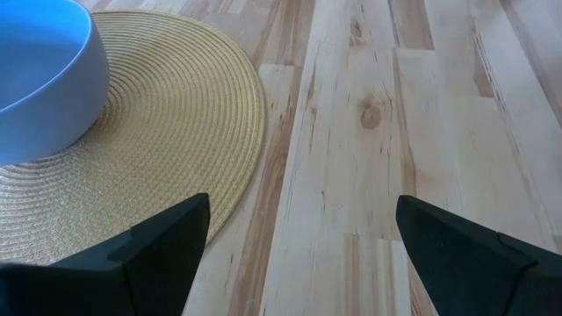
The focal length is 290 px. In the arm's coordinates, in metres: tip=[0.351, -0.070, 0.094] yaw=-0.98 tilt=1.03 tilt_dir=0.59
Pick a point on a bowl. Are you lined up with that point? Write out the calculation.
Bowl: at (54, 60)
Spot straight below the gripper: (299, 278)
Offset right in the picture ≈ -0.218 m
Offset up in the picture ≈ 0.175 m
Picture right, in the arm's axes = (cos(yaw), sin(yaw)) = (cos(-0.98), sin(-0.98)) = (0.557, -0.830)
Picture up, in the arm's axes = (-sin(yaw), cos(yaw)) = (0.830, 0.557)
Move = offset right * picture right + offset up * picture up = -0.218 * (0.557, -0.830) + 0.175 * (0.830, 0.557) = (0.024, 0.278) m
New position = tip + move = (0.351, -0.070) + (0.024, 0.278) = (0.375, 0.208) m
Distance to move = sqrt(0.024^2 + 0.278^2) = 0.279 m
Lined up (within 0.02 m)? 0.279 >= 0.02, so no
